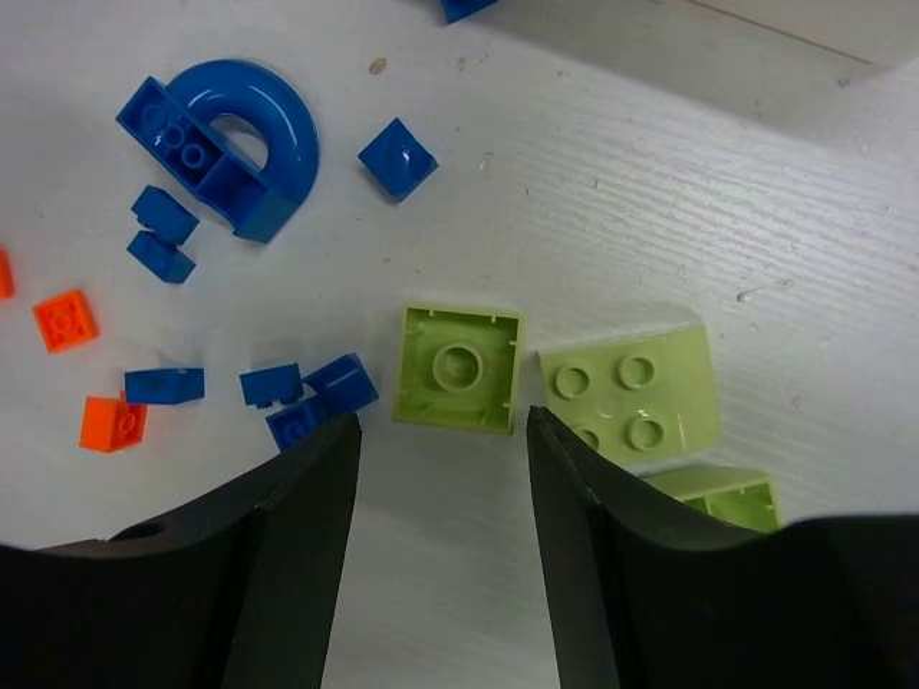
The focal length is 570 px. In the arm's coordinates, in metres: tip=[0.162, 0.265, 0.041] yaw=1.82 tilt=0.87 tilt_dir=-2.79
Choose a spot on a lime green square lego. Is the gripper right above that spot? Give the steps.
Lime green square lego: pixel (461, 352)
Where the gripper would land: (442, 422)
Error right in the image ≈ 0.005 m
Error up in the image ≈ 0.018 m
Image right, in the arm's axes = (cos(yaw), sin(yaw)) = (cos(1.82), sin(1.82)) = (-0.247, 0.969)
Image up, in the arm's axes = (-sin(yaw), cos(yaw)) = (-0.969, -0.247)
Move = error right · image right + error up · image up = 0.005 · (-0.247, 0.969) + 0.018 · (-0.969, -0.247) = (-0.019, 0.000) m
Target = tip + move = (0.162, 0.265) + (-0.019, 0.000) = (0.143, 0.265) m
Length of the move = √((-0.019)² + 0.000²) = 0.019 m
Lined up (within 0.02 m)? 0.019 < 0.02, so yes
